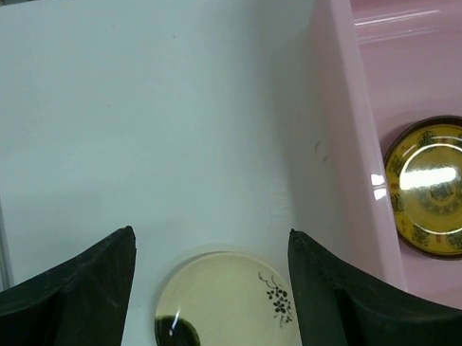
Measure the gap from the fingertips to the cream plate near [225, 318]. Give it in centimetres. Just the number. 28
Measure the gap from the fingertips to the pink plastic bin near [434, 35]. Give it in centimetres. Just the number. 40
